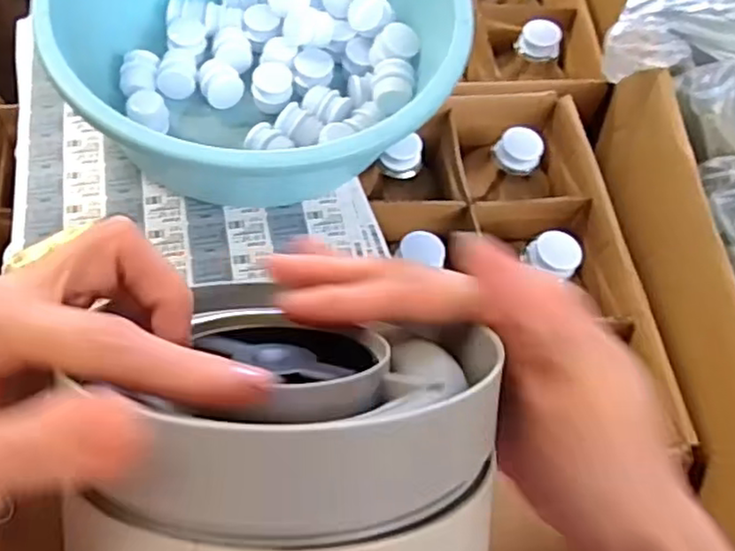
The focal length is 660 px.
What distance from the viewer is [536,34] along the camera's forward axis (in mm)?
737

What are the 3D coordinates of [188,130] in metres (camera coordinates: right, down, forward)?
(-0.178, -0.144, 0.630)

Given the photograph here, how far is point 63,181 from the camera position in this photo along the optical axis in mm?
581

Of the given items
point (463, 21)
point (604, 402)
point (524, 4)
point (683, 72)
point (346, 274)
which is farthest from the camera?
point (524, 4)

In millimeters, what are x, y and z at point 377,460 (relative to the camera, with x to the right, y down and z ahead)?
(1, 48, 183)

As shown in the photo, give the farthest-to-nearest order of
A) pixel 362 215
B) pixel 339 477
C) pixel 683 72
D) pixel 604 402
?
pixel 683 72 > pixel 362 215 > pixel 604 402 > pixel 339 477

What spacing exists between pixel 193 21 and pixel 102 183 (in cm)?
19.6

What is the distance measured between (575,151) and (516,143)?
0.069 m

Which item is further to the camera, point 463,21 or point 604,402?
point 463,21

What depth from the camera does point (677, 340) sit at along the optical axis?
600mm

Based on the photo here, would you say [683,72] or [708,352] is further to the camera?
[683,72]

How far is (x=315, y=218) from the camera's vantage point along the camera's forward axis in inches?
23.76

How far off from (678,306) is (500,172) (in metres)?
0.195

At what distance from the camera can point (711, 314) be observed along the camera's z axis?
0.573 m

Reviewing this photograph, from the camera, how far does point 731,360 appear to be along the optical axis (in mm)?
555

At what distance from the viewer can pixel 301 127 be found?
604 millimetres

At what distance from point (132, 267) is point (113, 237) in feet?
0.036

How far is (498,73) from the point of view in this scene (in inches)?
28.69

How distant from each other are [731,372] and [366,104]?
0.360m

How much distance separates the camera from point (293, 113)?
2.000ft

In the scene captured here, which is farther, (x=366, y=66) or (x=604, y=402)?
(x=366, y=66)

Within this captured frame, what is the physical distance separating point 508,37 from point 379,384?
0.632 meters

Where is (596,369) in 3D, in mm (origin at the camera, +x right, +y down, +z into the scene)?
(62, 25, 200)
